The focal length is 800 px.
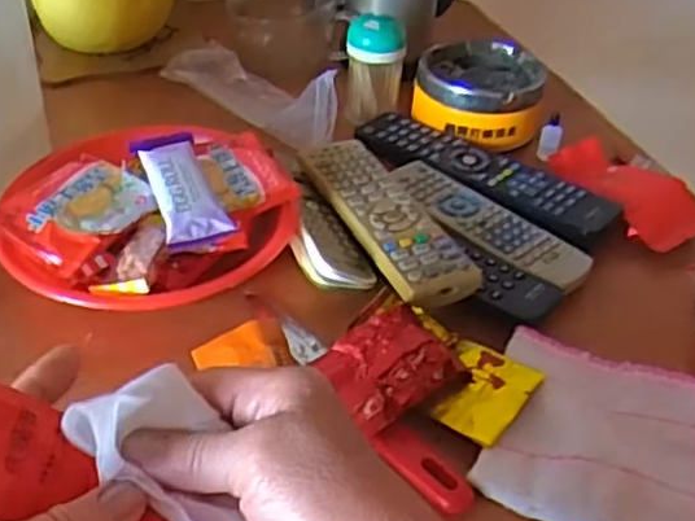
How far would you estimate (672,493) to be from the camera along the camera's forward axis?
39.6cm

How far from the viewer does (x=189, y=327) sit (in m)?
0.491

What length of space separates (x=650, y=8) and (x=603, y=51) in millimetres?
77

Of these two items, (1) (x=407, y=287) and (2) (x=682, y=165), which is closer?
(1) (x=407, y=287)

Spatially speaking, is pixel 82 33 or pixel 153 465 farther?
pixel 82 33

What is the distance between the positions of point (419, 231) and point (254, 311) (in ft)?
0.375

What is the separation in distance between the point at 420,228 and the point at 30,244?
238 millimetres

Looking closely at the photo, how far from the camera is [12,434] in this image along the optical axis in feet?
0.995

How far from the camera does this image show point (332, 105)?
0.641 m

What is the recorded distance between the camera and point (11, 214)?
18.99 inches

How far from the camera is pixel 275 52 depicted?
0.751 meters

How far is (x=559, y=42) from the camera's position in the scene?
1.083m

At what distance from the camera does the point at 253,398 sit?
1.033 ft

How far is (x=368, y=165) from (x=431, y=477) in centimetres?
24.6

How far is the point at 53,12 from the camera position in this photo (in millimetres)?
704

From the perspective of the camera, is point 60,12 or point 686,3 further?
point 686,3

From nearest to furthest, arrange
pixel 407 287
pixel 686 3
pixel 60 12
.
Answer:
pixel 407 287 < pixel 60 12 < pixel 686 3

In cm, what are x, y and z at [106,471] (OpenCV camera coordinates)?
(-8.8, 7.7, 28.9)

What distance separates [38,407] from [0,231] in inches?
8.11

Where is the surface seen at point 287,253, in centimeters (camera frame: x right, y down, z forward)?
(-3.9, -0.5, 51.8)

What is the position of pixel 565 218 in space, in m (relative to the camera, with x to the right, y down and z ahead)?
(0.145, -0.028, 0.544)

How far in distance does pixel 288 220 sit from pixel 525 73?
270 millimetres

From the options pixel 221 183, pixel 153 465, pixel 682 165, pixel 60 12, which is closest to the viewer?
pixel 153 465
